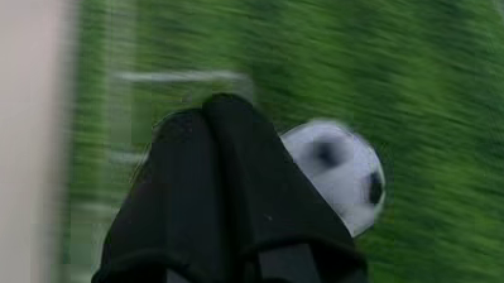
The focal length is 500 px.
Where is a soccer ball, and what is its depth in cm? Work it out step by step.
Position in the image: (336, 158)
Endpoints: (308, 123), (379, 213)
Apparent size = √((379 − 308)² + (213 − 123)²) = 115 px
Actual size ≈ 2.5 cm
Depth = focal length × actual size ÷ apparent size = 500 × 2.5 ÷ 115 = 10.9 cm
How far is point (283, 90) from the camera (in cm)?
12.3
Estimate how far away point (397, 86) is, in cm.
12.3
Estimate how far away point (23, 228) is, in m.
0.107
